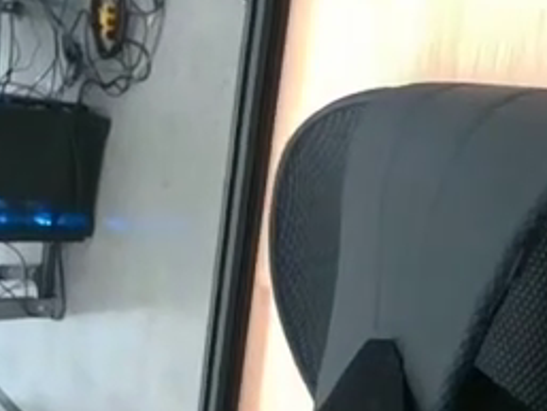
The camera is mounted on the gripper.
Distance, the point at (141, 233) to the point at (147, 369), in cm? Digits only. 44
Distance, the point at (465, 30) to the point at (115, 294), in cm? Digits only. 221
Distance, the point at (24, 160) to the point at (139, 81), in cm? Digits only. 46
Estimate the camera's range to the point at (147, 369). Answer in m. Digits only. 2.24
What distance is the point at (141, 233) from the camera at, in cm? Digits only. 231
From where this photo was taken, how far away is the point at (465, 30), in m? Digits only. 0.34
